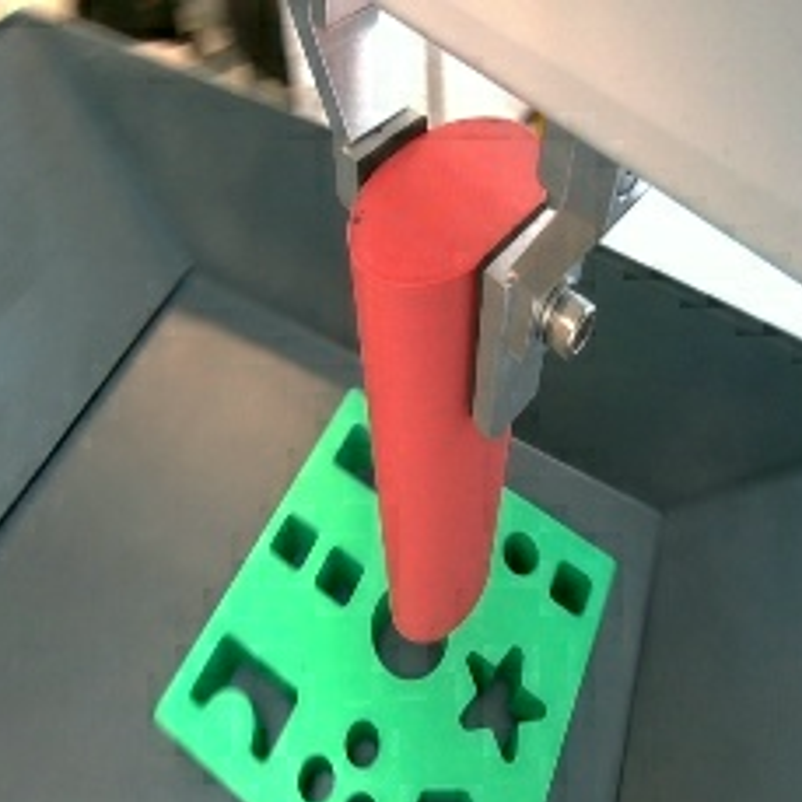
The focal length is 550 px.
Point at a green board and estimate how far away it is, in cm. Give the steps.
Location: (351, 740)
Endpoints: (240, 574), (552, 768)
Apparent size = √((552 − 240)² + (768 − 574)²) = 367 px
True size ≈ 22.7 cm
Depth = focal length × true size ÷ apparent size = 550 × 22.7 ÷ 367 = 34.0 cm
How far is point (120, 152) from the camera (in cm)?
50.6
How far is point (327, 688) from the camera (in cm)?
35.2
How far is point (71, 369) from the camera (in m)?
0.478
